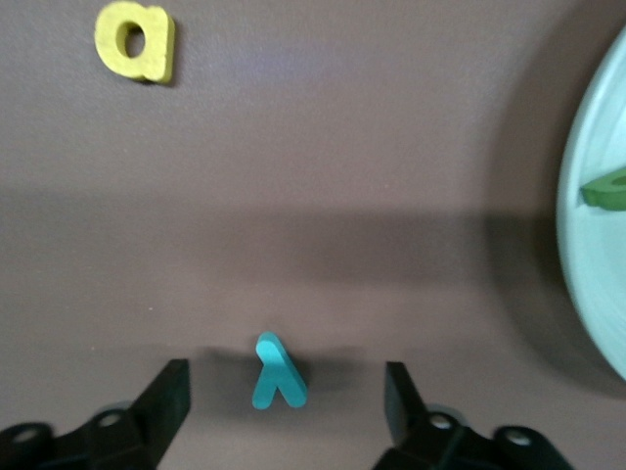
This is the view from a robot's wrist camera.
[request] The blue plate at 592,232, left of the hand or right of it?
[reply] right
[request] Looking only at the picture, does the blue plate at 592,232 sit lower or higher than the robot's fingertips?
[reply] higher
